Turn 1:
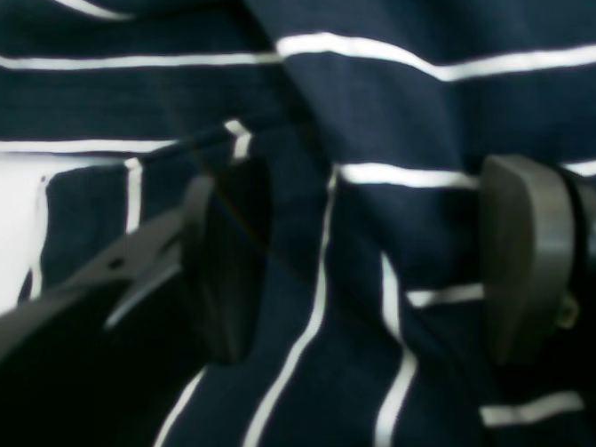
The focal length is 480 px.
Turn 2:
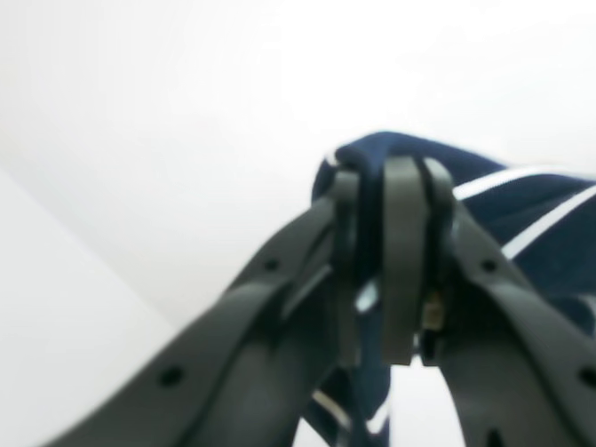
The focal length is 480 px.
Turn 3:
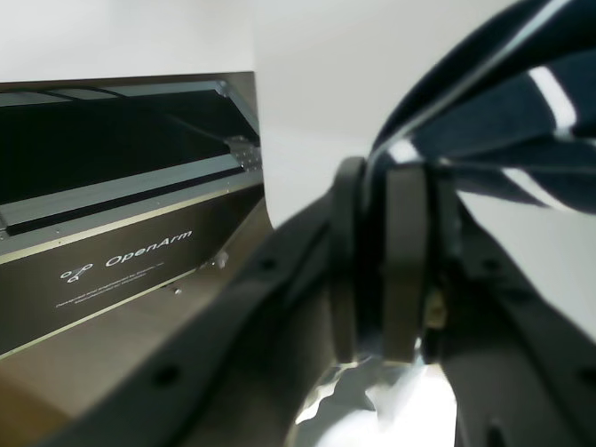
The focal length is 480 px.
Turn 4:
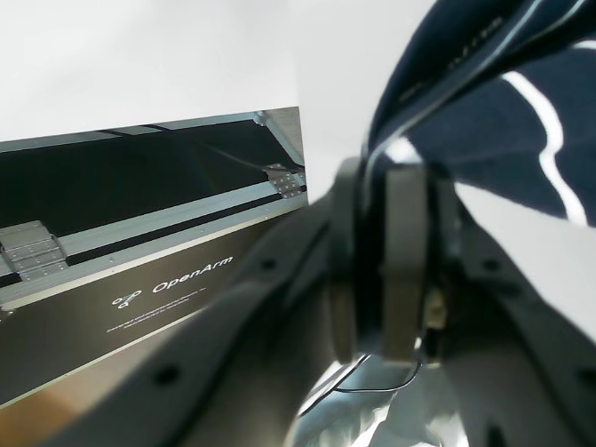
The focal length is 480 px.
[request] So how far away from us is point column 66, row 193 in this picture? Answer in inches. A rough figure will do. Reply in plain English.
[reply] Around 40 in.
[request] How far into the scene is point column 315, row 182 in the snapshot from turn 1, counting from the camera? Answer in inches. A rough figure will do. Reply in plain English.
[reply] About 4 in.
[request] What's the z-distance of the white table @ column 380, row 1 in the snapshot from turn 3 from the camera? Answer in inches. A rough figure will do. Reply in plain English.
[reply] Roughly 10 in.
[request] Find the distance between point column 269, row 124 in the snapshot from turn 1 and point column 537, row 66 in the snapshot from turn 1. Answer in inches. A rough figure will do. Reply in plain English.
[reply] Roughly 2 in in a straight line.
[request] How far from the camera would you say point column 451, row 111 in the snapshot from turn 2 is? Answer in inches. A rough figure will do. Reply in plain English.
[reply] That's 21 in.
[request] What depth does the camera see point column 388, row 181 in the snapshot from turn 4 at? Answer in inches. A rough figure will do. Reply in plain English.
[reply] 4 in.
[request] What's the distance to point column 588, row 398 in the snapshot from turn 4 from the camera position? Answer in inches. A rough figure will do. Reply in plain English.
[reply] Its depth is about 2 in.
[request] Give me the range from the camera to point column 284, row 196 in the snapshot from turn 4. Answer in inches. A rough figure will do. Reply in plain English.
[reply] That's 48 in.
